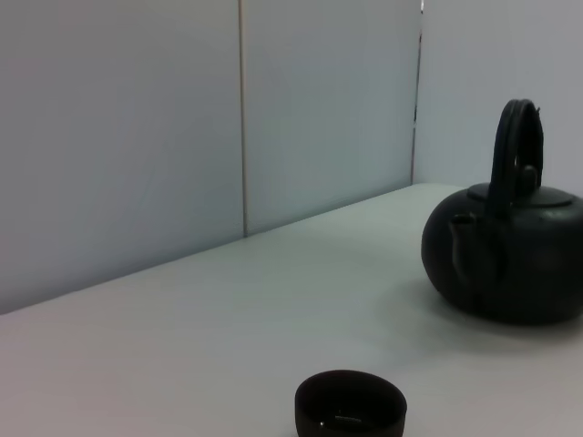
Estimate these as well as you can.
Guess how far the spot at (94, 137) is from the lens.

Approximately 459 mm.

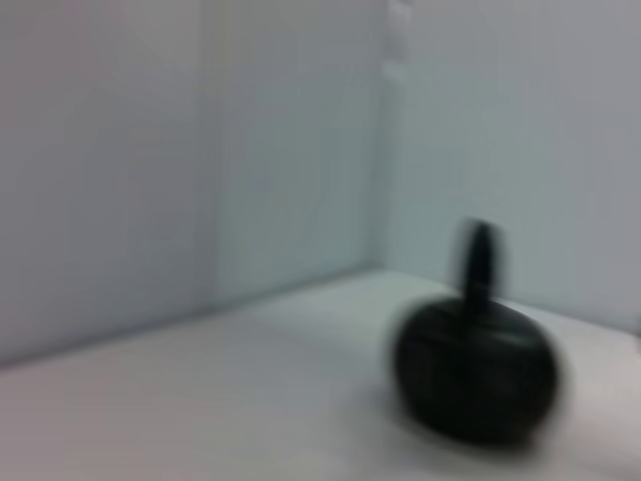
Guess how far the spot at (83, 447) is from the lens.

Approximately 374 mm.

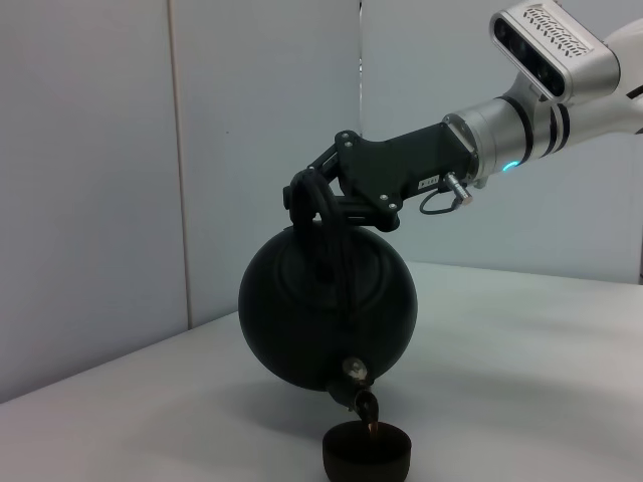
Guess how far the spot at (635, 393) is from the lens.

Approximately 475 mm.

